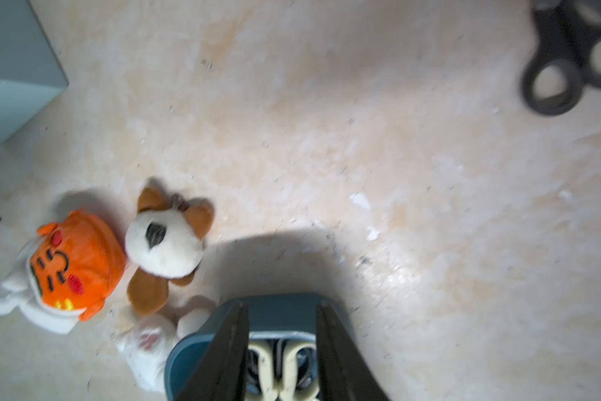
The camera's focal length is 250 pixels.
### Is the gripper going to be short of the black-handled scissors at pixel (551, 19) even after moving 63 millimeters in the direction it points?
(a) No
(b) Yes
b

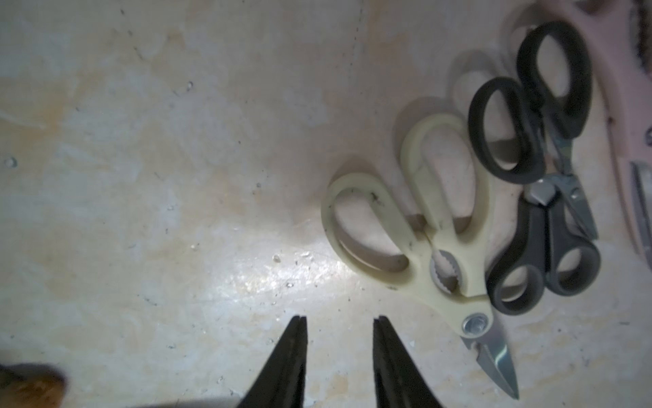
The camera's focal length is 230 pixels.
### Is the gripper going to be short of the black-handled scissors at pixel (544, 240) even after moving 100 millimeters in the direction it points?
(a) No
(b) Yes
a

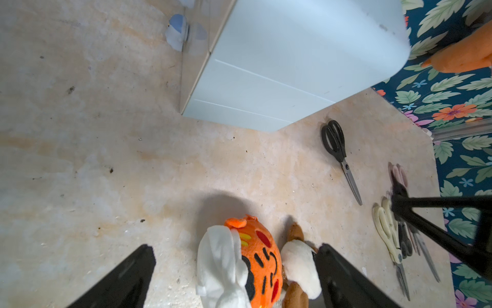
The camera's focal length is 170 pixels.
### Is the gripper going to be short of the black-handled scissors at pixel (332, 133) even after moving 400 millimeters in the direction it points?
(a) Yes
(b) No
b

